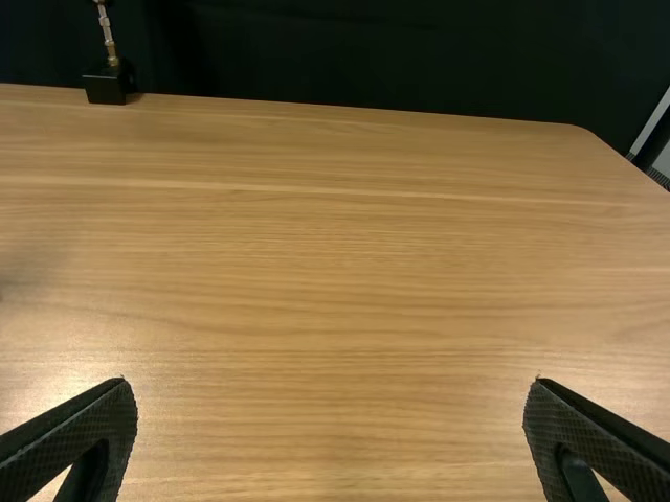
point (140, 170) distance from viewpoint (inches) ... 16.1
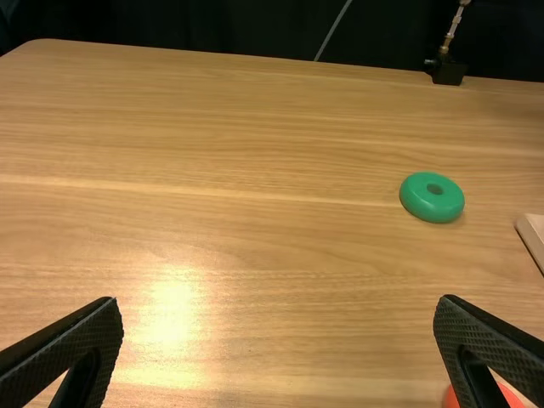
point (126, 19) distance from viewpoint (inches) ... 26.5
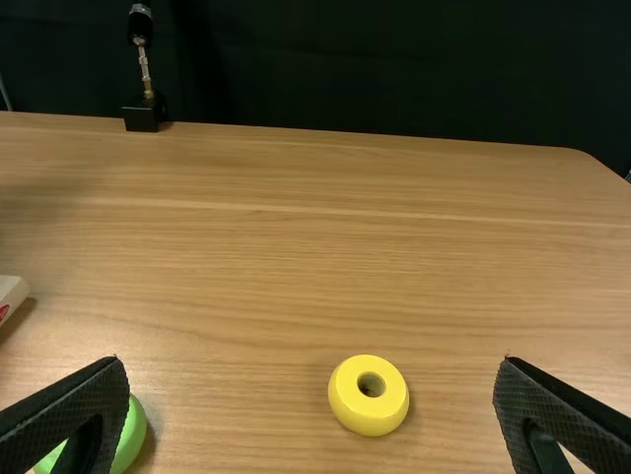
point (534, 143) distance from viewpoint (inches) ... 27.8
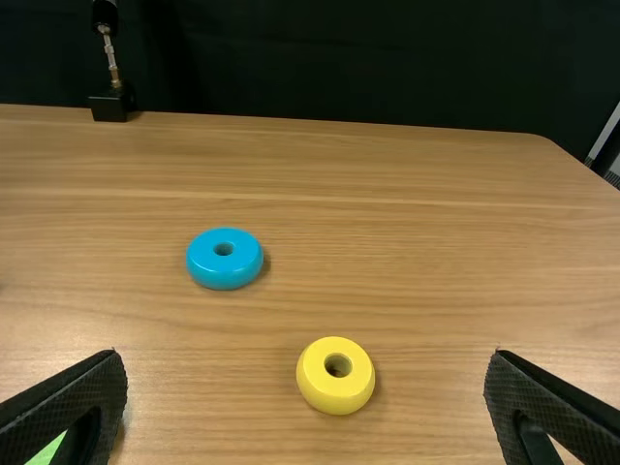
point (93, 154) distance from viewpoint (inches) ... 18.0
